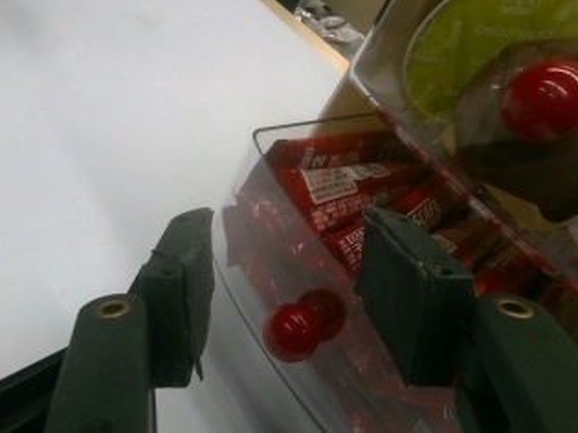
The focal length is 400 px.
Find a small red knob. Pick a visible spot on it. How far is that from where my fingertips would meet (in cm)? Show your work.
Where the fingertips would meet: at (282, 236), depth: about 11.2 cm
Small red knob: at (553, 90), depth: about 8.3 cm
Ahead = object depth - fingertip depth = 8.3 - 11.2 = -2.9 cm
Right of the fingertips: about 5.4 cm
Down from the fingertips: about -3.2 cm
Distance = sqrt(ahead^2 + right^2 + down^2) = sqrt((-2.9)^2 + 5.4^2 + (-3.2)^2) = 6.9 cm
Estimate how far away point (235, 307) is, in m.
0.186
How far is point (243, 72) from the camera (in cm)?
34.3
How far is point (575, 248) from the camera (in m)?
0.111
